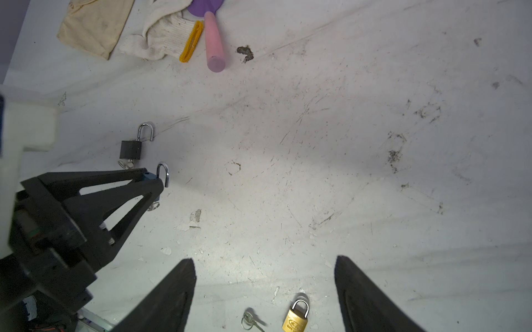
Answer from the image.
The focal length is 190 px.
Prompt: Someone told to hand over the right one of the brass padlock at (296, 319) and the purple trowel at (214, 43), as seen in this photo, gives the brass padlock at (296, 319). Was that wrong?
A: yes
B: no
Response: B

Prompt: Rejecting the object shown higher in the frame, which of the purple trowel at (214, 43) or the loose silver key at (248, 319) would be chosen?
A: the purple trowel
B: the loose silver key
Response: B

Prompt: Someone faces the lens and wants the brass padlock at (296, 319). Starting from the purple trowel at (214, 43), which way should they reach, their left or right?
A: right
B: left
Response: B

